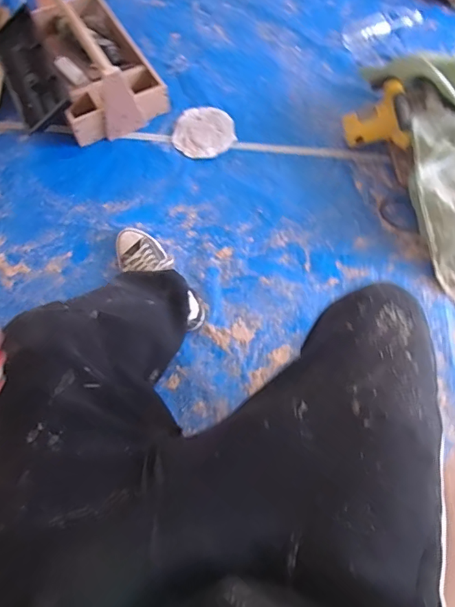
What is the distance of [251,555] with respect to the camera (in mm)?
427

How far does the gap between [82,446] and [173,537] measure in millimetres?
143

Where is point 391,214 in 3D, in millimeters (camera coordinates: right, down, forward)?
(413, -225, 1169)

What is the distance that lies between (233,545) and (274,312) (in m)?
0.69

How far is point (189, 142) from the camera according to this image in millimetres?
1259

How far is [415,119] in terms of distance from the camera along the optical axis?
1068 millimetres

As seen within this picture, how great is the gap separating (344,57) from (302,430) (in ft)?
4.15

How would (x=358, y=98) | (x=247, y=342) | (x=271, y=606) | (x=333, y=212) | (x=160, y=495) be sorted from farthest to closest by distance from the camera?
1. (x=358, y=98)
2. (x=333, y=212)
3. (x=247, y=342)
4. (x=160, y=495)
5. (x=271, y=606)

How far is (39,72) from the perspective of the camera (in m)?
1.23

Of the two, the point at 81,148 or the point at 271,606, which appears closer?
the point at 271,606

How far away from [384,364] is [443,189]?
70.9 centimetres

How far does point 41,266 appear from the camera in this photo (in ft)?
3.74

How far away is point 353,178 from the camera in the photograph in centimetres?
121.0

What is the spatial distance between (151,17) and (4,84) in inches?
19.15

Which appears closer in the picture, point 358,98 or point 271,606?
point 271,606

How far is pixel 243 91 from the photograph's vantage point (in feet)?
4.43

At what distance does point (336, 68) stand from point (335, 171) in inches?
14.01

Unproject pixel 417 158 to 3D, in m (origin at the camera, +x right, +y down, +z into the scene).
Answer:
(0.412, -0.316, 1.001)

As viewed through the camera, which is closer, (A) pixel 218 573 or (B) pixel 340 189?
(A) pixel 218 573

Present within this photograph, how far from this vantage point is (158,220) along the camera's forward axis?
1162mm

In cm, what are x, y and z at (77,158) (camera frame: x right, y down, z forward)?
(-40.1, -38.9, 124.5)

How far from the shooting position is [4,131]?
1272mm

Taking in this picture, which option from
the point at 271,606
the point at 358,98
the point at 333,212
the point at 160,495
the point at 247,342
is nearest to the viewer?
the point at 271,606
